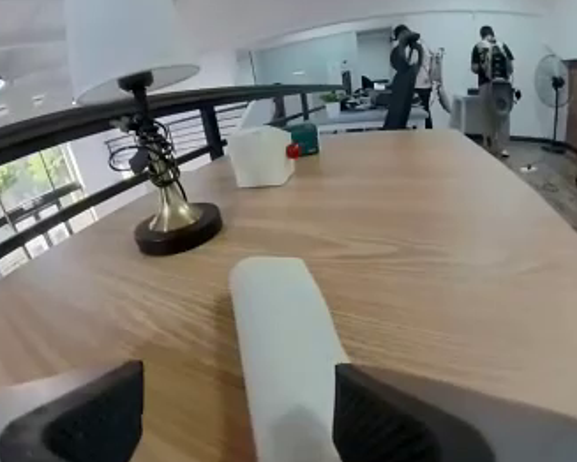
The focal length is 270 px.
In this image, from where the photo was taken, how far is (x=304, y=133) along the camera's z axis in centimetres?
68.1

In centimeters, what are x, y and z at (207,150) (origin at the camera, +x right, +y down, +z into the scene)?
(-32.9, -33.9, 104.7)

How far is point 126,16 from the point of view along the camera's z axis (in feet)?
0.669

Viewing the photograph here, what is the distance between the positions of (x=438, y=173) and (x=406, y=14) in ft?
16.803

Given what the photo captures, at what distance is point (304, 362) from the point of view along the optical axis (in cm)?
14.7

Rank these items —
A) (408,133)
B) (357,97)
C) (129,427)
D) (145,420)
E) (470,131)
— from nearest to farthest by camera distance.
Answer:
(129,427)
(145,420)
(408,133)
(357,97)
(470,131)

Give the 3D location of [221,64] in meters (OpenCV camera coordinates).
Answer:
(-1.271, -3.503, 4.931)

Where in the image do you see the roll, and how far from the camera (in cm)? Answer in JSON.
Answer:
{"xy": [284, 360], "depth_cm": 14.6}

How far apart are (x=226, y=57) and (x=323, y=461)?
6140 millimetres

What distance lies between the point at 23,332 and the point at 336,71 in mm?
5706

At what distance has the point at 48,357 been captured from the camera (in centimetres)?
16.8

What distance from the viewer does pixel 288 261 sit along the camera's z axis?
230 millimetres

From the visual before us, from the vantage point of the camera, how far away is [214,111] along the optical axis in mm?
1036

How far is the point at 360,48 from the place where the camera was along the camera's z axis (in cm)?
450.4

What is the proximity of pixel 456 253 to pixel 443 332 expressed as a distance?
111 mm

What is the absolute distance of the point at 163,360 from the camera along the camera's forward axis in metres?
0.173

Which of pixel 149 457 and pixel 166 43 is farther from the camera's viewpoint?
pixel 166 43

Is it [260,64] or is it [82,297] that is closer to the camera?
[82,297]
